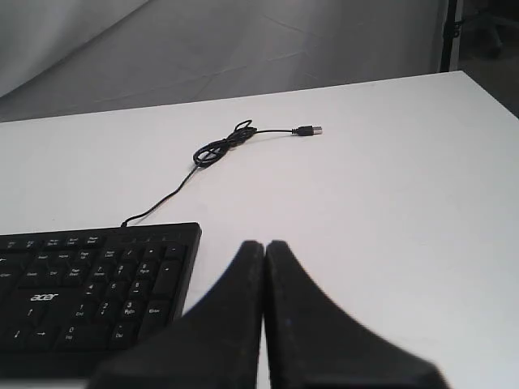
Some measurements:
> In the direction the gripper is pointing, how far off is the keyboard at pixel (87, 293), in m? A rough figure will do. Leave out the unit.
0.17
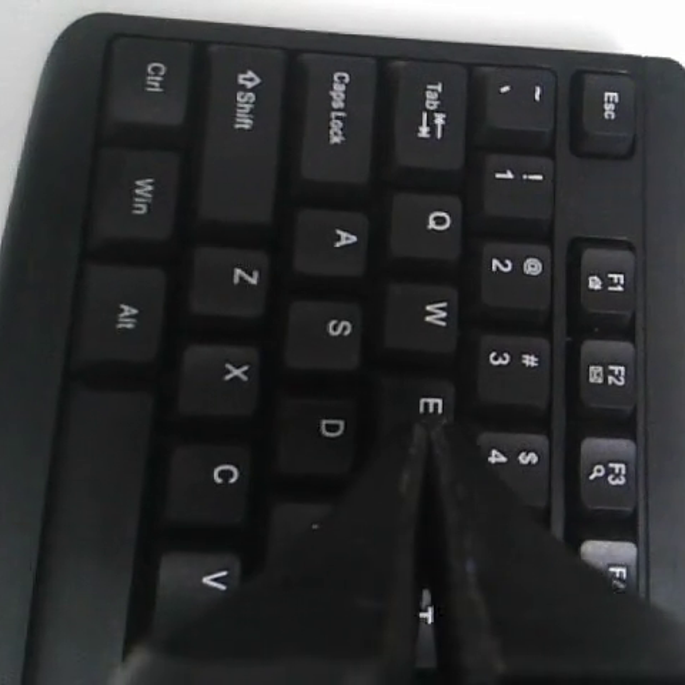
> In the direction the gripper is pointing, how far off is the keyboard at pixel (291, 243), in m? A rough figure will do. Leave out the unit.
0.04
